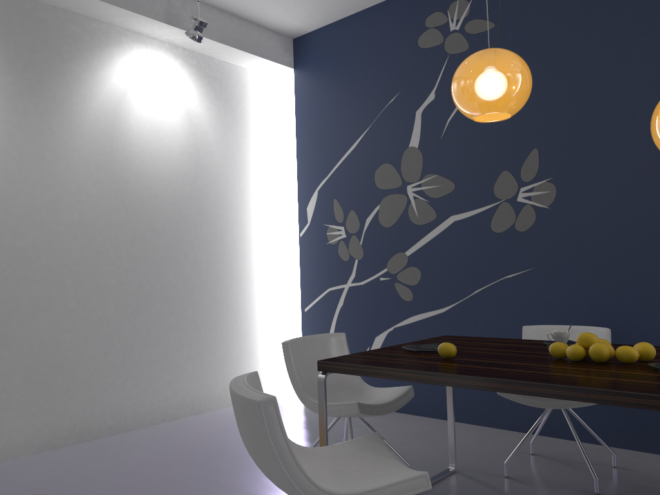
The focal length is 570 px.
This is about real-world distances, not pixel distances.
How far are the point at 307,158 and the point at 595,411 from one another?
128 inches

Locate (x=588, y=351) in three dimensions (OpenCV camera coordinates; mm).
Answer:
(1048, 422, 2320)

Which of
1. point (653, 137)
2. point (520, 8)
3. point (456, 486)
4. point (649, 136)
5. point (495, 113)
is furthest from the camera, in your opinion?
point (520, 8)

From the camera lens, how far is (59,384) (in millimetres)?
4066

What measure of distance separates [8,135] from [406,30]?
3.14 metres

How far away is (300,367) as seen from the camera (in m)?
3.22

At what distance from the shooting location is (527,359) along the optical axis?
2387mm

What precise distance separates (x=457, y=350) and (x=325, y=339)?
100 cm

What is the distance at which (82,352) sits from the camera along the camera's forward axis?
4.20 metres

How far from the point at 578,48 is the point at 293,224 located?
3.13 m

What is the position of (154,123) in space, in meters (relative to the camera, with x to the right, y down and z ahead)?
(-1.46, -1.03, 4.76)

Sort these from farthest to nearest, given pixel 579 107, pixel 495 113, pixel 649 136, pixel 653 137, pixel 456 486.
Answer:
pixel 579 107, pixel 649 136, pixel 456 486, pixel 495 113, pixel 653 137

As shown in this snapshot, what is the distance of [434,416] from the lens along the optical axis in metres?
4.53

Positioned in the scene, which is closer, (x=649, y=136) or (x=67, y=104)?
(x=649, y=136)

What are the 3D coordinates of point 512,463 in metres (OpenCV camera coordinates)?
(1.09, 1.29, 3.42)

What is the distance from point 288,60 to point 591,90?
2.90 m

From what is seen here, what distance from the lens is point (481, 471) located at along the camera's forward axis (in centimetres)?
330

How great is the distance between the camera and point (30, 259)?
3.97 meters

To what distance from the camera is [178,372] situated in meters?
4.80

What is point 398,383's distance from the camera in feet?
15.6

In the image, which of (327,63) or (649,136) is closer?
(649,136)

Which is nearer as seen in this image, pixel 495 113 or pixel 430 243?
pixel 495 113

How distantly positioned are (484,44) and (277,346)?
3314mm
